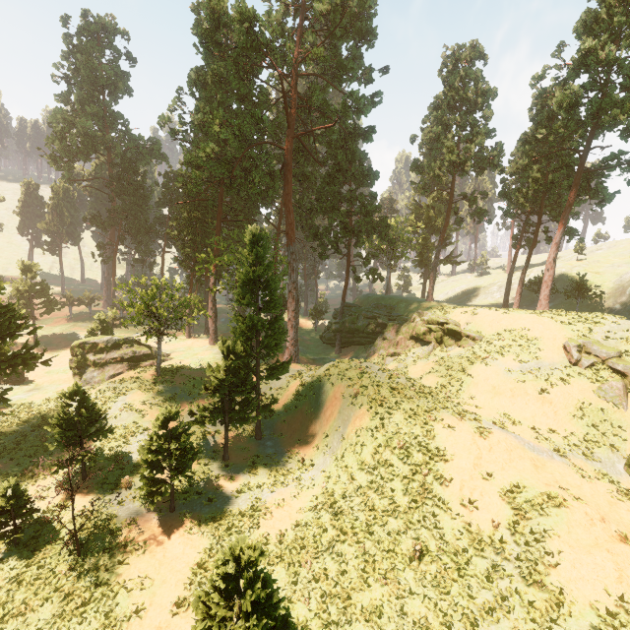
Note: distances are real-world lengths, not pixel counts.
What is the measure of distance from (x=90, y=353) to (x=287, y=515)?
27604mm

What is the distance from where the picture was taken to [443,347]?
1180 inches

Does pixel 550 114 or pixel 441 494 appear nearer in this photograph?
pixel 441 494

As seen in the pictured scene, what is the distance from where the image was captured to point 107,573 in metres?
14.0

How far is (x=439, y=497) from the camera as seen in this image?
15328 mm

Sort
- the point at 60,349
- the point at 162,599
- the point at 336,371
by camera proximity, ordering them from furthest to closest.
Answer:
the point at 60,349 → the point at 336,371 → the point at 162,599

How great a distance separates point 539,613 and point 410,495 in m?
6.06

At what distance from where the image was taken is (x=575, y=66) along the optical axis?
88.2ft

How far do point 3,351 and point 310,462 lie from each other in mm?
24066

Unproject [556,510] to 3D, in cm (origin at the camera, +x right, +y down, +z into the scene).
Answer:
(1039, 840, 1354)

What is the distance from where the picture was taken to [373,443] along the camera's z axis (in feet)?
62.5

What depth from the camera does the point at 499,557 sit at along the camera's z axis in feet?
41.4

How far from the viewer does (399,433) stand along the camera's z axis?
1870 centimetres

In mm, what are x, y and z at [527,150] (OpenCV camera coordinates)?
(22308, -17339, 33125)

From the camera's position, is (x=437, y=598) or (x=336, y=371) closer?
(x=437, y=598)

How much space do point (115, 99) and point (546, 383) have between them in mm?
84575

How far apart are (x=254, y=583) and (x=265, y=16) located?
46.6 meters

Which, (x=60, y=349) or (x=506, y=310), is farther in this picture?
(x=60, y=349)

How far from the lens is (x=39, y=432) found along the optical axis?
2453 cm

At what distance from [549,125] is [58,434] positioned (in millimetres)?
49189

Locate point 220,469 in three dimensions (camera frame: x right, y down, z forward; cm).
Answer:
(-646, 1048, 2142)

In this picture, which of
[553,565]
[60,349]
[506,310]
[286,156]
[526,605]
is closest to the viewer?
[526,605]

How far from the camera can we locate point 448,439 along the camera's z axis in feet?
58.2
